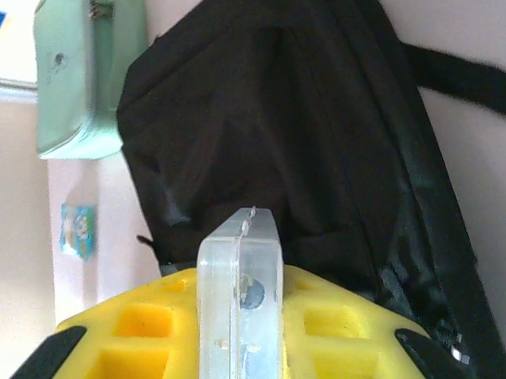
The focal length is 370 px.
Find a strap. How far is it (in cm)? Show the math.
Position in the image: (482, 84)
Opposite edges: (456, 96), (469, 61)
Apparent span = √((469 - 456)² + (96 - 61)²) = 37 px
Actual span ≈ 2.3 cm
Depth = focal length × actual span / apparent span = 370 × 2.3 / 37 = 23.0 cm
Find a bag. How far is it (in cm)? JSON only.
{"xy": [89, 17], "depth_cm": 45.5}
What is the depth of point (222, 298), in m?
0.07
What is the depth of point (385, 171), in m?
0.20
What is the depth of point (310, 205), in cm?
22.7
